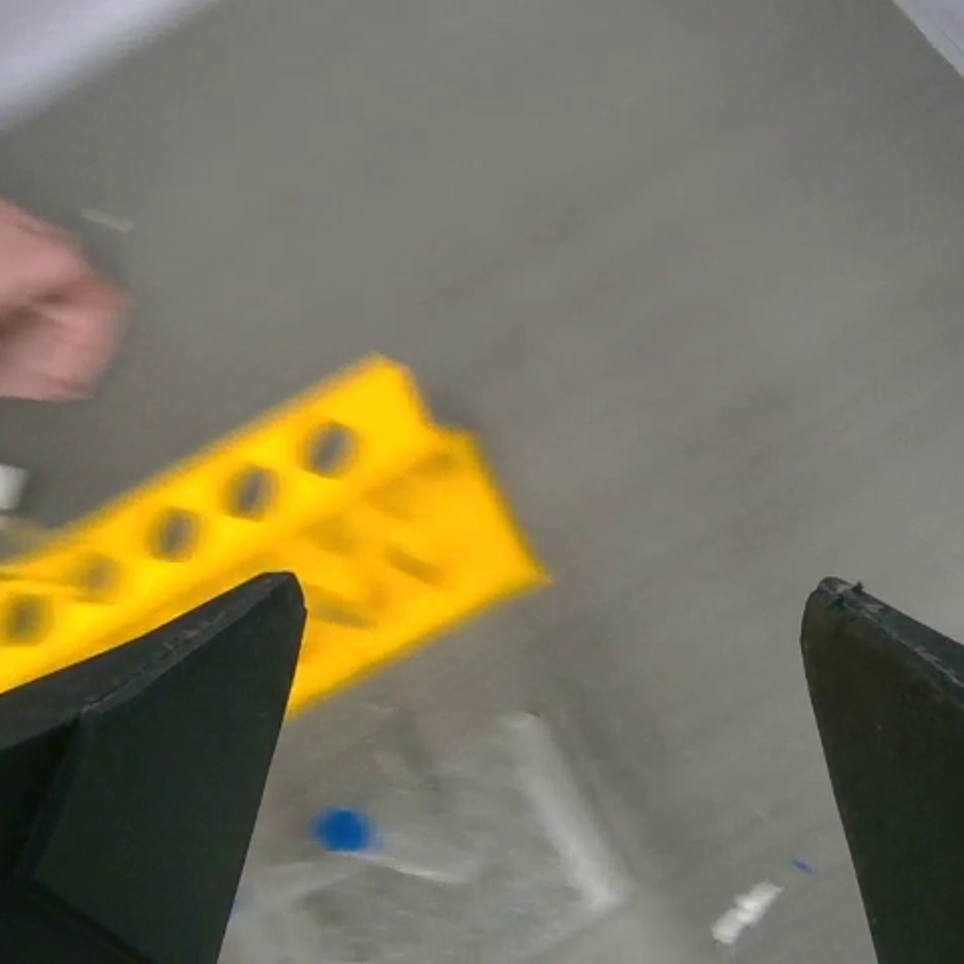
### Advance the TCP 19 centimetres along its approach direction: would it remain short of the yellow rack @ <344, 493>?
no

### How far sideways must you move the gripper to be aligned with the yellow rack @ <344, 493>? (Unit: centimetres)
left 7.2 centimetres

